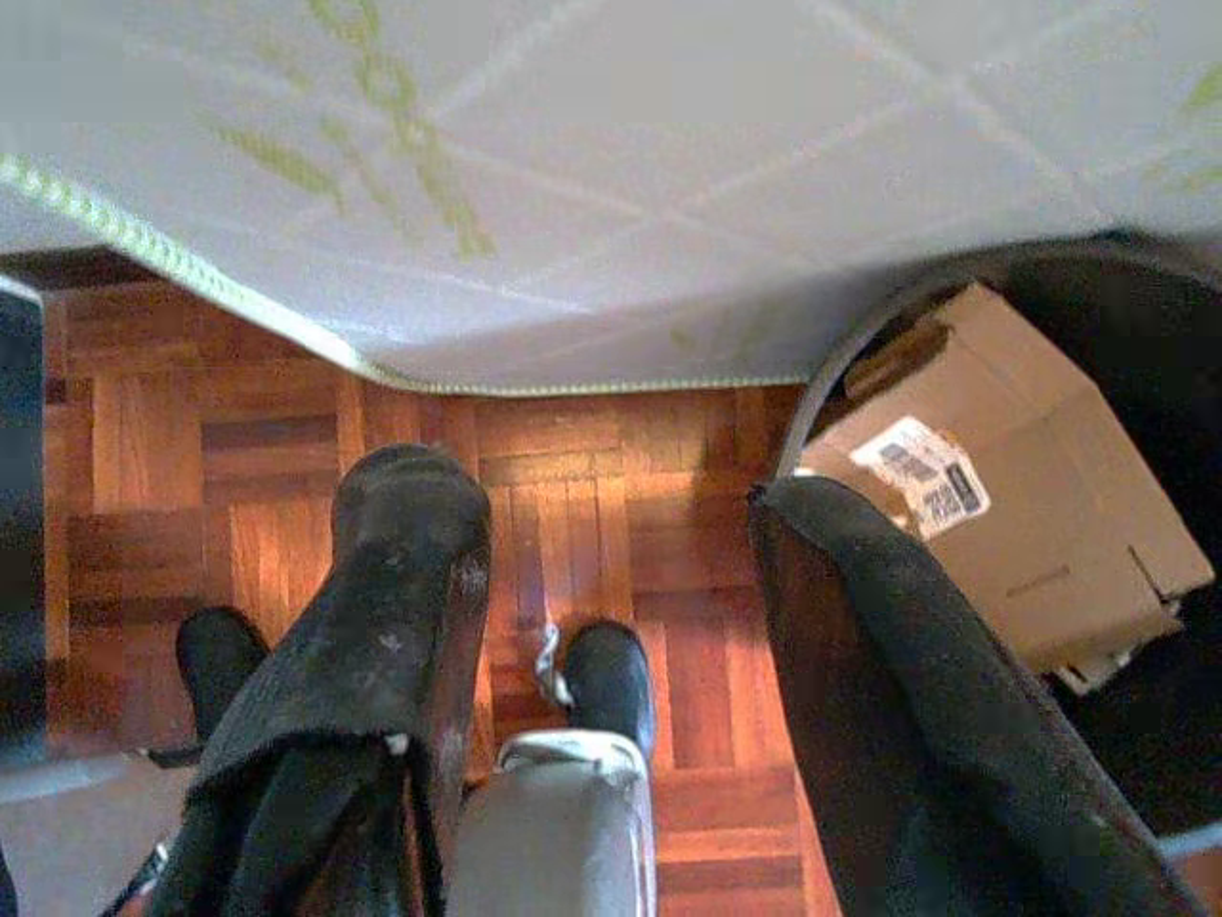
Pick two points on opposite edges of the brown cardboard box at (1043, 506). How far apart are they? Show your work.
Physical size ≈ 20.3 cm
Endpoints: (868, 360), (1173, 614)
Size in the image = √((1173 − 868)² + (614 − 360)²) = 397 px
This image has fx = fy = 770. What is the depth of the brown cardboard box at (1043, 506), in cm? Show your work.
Depth = focal length × physical size / size in the image = 770 × 20.3 / 397 = 39.4 cm
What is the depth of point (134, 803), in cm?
41.1
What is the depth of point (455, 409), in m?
0.65
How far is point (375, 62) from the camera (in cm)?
18.0
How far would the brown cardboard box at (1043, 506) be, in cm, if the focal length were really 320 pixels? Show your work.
Depth = focal length × physical size / size in the image = 320 × 20.3 / 397 = 16.4 cm
